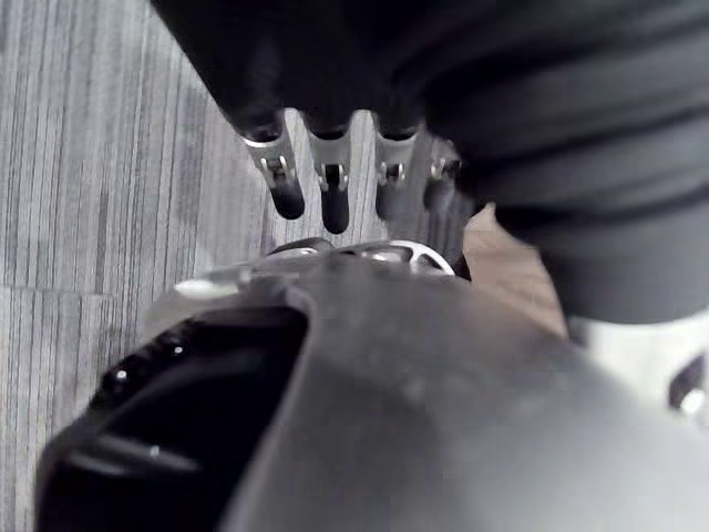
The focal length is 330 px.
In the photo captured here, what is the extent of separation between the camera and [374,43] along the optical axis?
0.176 feet

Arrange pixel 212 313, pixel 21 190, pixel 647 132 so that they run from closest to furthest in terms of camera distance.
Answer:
1. pixel 647 132
2. pixel 212 313
3. pixel 21 190

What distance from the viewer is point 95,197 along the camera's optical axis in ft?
1.479

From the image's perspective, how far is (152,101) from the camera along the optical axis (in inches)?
18.41

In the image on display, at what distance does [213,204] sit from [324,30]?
0.491 meters

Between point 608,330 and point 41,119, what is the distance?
62.5cm

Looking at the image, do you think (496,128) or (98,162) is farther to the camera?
(98,162)

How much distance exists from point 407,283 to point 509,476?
48 millimetres

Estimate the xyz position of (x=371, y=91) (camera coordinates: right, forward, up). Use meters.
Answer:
(0.002, 0.071, 0.039)

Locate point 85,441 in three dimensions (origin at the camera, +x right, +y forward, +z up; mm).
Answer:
(-57, 69, -34)

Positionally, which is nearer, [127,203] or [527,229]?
[527,229]

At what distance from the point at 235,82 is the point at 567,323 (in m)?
0.089

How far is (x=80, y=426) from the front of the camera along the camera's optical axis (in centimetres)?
7.5

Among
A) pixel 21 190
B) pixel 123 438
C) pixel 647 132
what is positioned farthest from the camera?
pixel 21 190

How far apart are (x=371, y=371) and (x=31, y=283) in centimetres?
56.8

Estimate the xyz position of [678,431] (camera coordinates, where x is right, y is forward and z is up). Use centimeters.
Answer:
(5.0, 5.2, -2.4)

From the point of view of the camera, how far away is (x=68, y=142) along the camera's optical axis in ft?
1.442

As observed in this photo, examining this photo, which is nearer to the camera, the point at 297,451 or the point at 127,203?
the point at 297,451

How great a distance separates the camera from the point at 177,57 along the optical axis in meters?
0.477

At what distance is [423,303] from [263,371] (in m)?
0.041

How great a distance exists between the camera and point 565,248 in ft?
0.201

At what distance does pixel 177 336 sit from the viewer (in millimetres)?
91

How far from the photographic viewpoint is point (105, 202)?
454 mm
